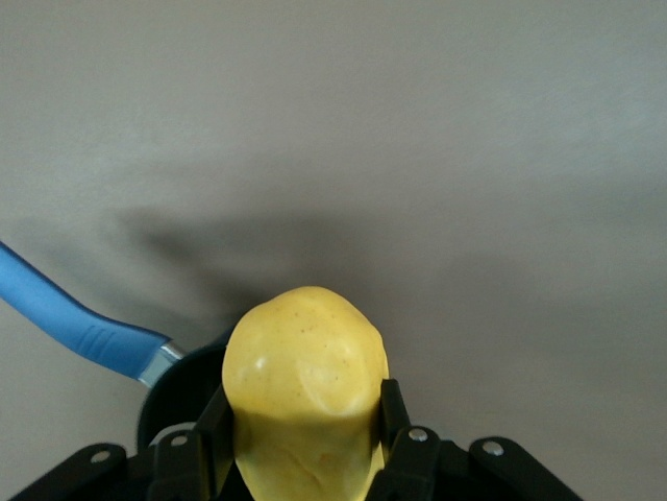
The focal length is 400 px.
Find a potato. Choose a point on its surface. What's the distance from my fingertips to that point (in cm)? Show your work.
Where the fingertips would meet: pixel (309, 399), depth ≈ 16.4 cm
Potato: pixel (304, 367), depth ≈ 12.2 cm
Ahead = object depth − fingertip depth = 12.2 − 16.4 = -4.2 cm
Right of the fingertips ≈ 0.1 cm
Down from the fingertips ≈ -2.5 cm
Total distance = √(ahead² + right² + down²) = √((-4.2)² + 0.1² + (-2.5)²) = 4.9 cm
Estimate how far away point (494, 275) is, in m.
0.28
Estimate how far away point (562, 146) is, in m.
0.26
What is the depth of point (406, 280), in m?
0.30
